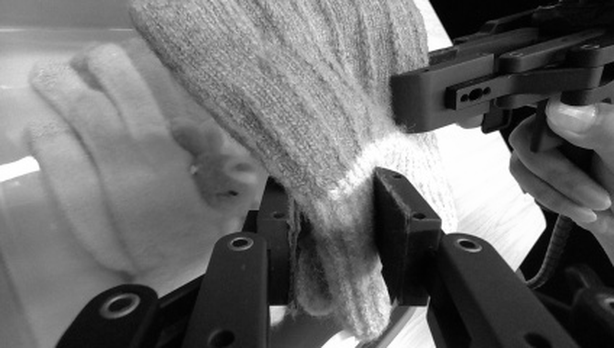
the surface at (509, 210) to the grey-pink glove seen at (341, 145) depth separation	41.9 cm.
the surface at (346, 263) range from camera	9.0 cm.
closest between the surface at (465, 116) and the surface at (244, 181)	The surface at (465, 116).
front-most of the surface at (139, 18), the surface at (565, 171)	The surface at (139, 18).
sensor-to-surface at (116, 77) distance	19.0 cm.
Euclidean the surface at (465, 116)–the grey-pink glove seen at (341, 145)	6.8 cm.
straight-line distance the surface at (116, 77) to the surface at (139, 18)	13.6 cm.
